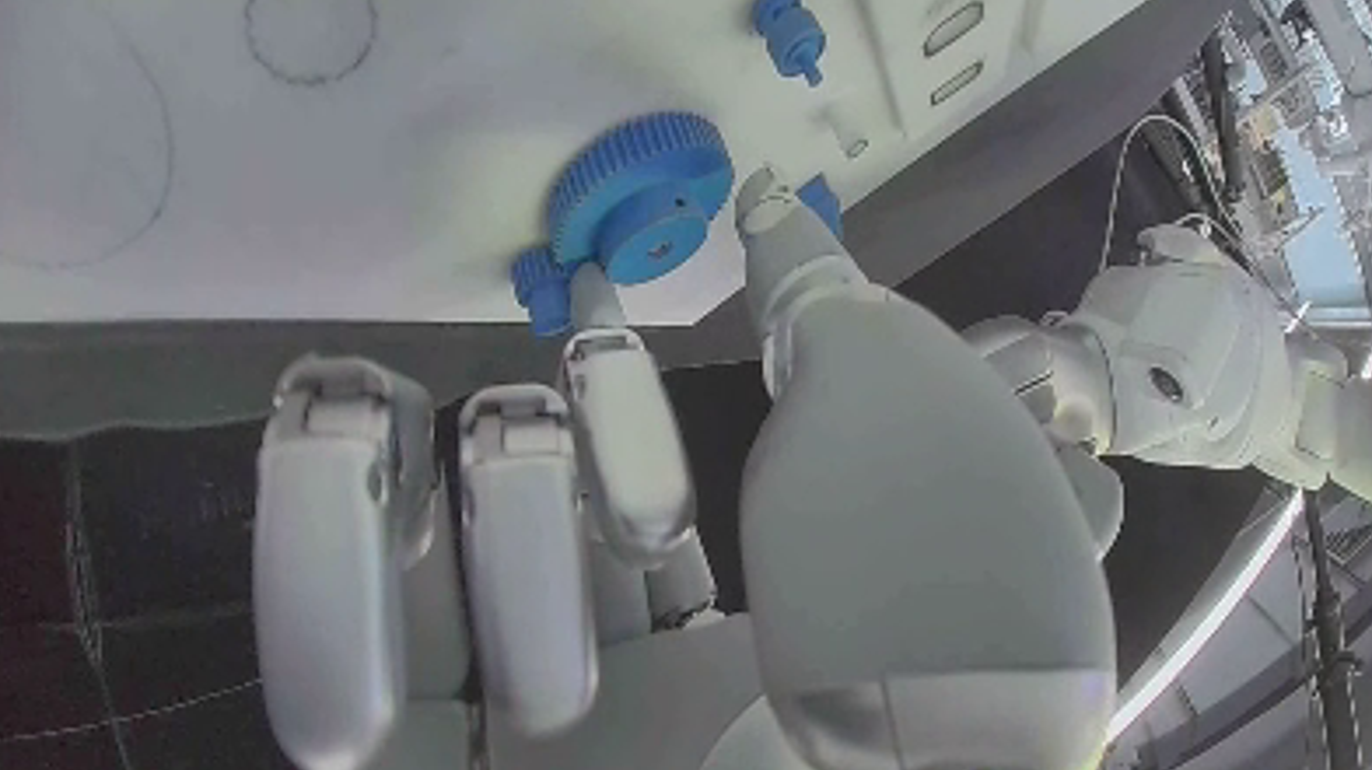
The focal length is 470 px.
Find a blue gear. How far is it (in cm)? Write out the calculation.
Location: (642, 197)
Edge pixels: (571, 268), (712, 127)
Apparent size = sqrt((712 - 571)^2 + (268 - 127)^2) = 199 px
Physical size ≈ 5.8 cm
Depth = focal length * physical size / apparent size = 470 * 5.8 / 199 = 13.7 cm
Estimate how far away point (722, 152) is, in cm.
14.1
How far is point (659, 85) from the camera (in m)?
0.119
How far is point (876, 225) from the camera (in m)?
0.329
